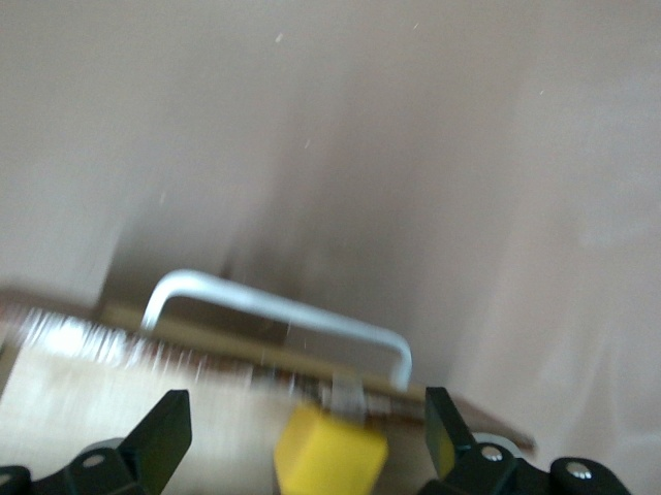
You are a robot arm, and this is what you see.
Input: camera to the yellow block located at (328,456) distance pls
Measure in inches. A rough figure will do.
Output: 9 in
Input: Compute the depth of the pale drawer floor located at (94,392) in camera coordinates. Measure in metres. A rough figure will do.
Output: 0.26 m
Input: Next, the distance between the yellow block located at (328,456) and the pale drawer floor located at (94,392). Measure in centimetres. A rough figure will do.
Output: 16 cm
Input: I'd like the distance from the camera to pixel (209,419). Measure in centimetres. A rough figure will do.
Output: 28 cm
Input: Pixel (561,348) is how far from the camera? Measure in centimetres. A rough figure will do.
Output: 48 cm
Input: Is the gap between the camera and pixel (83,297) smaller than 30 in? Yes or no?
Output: yes
